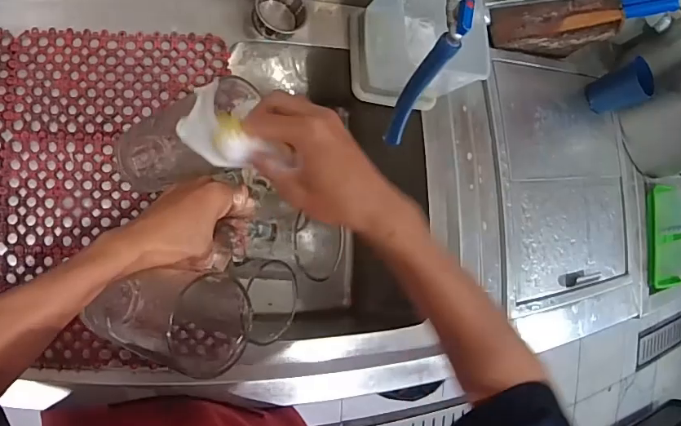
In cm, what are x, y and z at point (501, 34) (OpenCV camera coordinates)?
(28.8, -28.0, 78.6)

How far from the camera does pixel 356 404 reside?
148.9cm

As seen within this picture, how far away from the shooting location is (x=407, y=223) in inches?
14.86

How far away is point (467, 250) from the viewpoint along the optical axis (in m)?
0.744

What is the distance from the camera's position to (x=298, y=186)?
0.376 m

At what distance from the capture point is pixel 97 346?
1.751 feet

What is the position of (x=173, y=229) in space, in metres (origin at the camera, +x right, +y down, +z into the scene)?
(-0.138, 0.016, 0.404)

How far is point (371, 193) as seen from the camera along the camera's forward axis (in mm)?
373

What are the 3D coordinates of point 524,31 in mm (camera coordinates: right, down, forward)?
(331, -283, 781)

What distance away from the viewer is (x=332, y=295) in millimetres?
906

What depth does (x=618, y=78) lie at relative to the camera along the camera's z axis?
2.691 ft

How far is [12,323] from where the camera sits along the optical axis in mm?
324

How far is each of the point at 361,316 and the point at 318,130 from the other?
0.626 m
